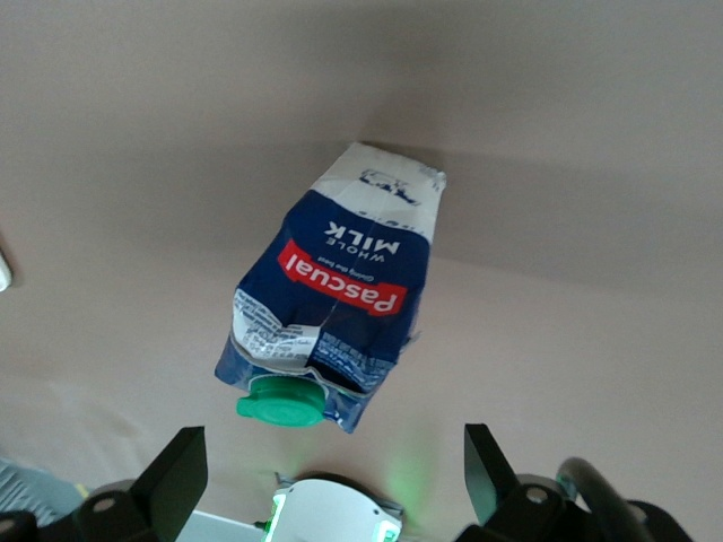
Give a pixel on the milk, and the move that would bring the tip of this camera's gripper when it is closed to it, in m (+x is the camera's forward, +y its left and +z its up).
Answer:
[334,303], offset (0.008, 0.001, 0.048)

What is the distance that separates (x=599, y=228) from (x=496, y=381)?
17.8 centimetres

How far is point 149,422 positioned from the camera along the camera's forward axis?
0.655 m

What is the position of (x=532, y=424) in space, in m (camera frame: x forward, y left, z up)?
(0.437, -0.169, -0.152)

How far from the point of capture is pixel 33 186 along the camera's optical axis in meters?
0.436

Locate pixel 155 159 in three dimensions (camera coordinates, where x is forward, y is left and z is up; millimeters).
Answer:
(377, 182, 98)

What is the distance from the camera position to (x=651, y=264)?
0.312 m

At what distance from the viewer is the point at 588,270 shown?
32.8cm

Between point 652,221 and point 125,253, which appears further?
point 125,253

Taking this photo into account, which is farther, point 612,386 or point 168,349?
point 168,349

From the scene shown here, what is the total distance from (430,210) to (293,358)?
0.452 ft

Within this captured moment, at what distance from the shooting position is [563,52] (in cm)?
25.4

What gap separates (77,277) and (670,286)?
1.919 feet

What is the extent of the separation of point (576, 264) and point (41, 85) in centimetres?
46.0

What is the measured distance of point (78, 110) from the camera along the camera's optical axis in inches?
14.55

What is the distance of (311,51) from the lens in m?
0.292

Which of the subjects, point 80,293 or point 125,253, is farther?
point 80,293

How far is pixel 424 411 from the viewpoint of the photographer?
0.471 meters
